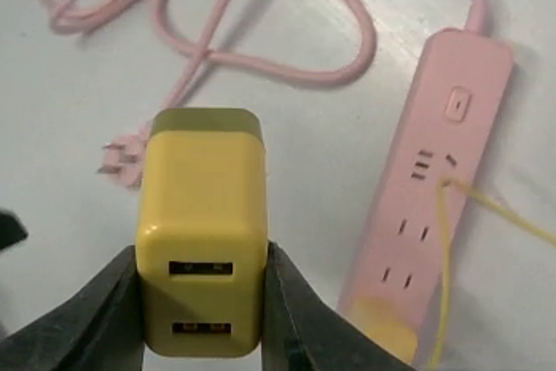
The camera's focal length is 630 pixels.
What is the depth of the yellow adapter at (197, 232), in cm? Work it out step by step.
Actual size ≈ 2.6 cm
Edges: (137, 232), (266, 232)
Apparent size = 266 - 137 = 129 px
Depth = focal length · actual size / apparent size = 630 · 2.6 / 129 = 12.7 cm
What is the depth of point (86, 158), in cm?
46.8
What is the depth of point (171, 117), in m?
0.15
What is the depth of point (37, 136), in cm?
48.7
